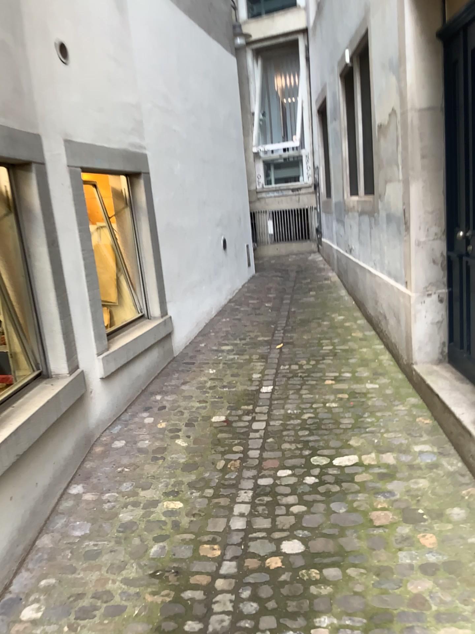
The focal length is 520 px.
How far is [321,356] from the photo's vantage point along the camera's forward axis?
4.22 m

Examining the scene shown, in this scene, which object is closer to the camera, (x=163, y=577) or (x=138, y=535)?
(x=163, y=577)

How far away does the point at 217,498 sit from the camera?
8.52 feet

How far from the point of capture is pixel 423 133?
3.18 metres

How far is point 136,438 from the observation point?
3.21 metres

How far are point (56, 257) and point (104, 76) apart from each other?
145 centimetres

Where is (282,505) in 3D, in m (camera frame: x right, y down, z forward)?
(0.22, 0.92, 2.49)

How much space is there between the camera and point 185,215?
4.93 metres

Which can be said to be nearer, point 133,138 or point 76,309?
point 76,309

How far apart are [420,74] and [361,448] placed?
220cm

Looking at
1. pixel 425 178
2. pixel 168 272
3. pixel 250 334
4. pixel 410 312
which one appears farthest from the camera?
pixel 250 334

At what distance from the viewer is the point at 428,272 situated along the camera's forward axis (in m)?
3.37

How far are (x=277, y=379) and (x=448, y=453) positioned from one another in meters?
1.42

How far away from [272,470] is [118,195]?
2489 millimetres

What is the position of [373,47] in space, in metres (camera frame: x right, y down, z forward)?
(0.99, -1.90, 3.80)

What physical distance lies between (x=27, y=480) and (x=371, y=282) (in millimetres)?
3229

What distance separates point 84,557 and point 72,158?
7.11 ft

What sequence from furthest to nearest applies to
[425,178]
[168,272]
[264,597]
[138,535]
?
1. [168,272]
2. [425,178]
3. [138,535]
4. [264,597]

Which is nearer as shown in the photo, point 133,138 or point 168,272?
point 133,138

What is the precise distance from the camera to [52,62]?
9.66ft

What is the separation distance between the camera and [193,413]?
3.47m

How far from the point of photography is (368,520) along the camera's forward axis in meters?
2.31

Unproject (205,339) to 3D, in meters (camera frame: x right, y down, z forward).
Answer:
(-0.29, 0.27, 4.83)
